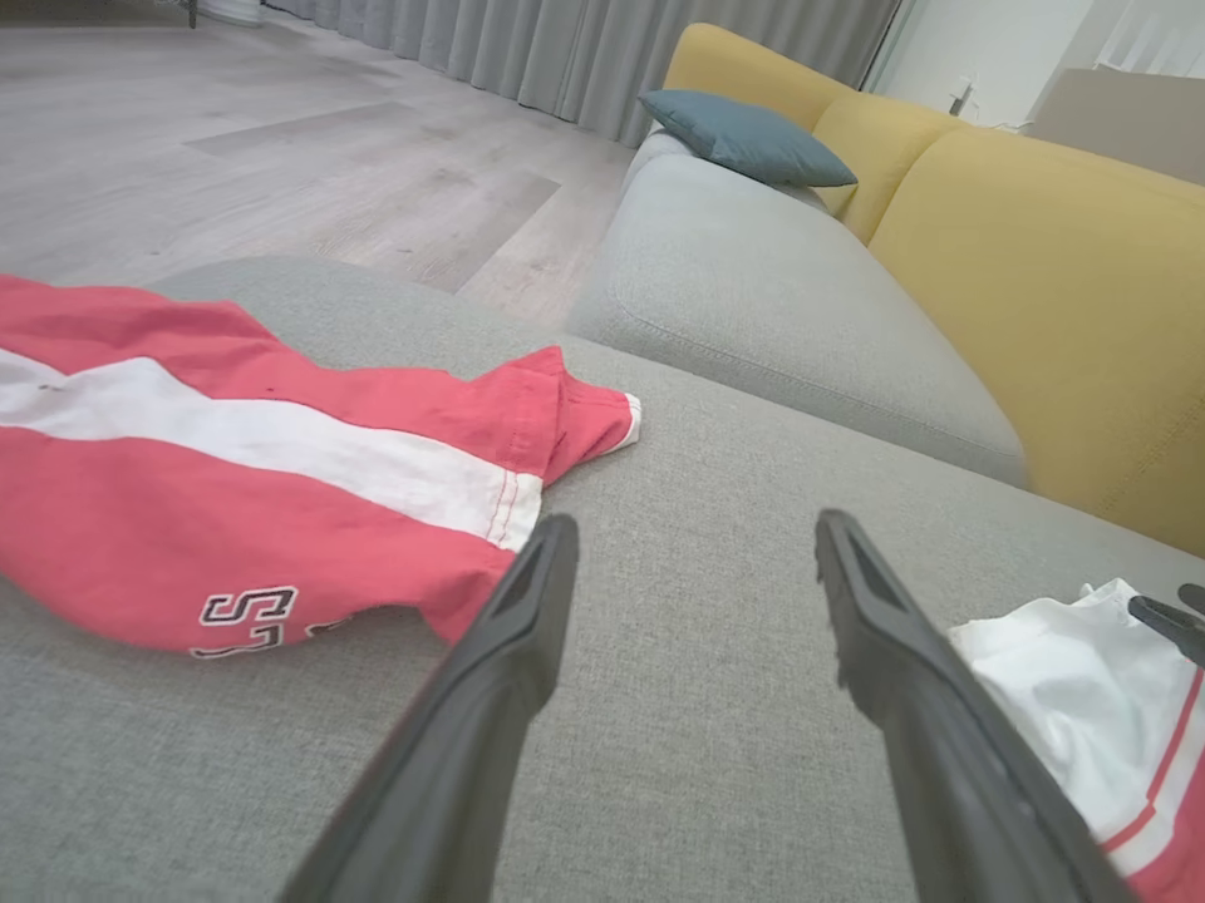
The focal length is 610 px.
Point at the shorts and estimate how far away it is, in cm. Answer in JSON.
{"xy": [141, 428], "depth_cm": 19.4}
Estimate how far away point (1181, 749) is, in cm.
25.2
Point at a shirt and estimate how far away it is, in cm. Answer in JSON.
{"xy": [1082, 704], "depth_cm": 26.5}
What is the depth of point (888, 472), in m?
0.430
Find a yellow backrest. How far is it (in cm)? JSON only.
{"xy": [1146, 326], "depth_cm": 68.4}
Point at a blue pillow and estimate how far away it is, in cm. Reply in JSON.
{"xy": [751, 137], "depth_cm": 156.5}
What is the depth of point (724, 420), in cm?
40.8
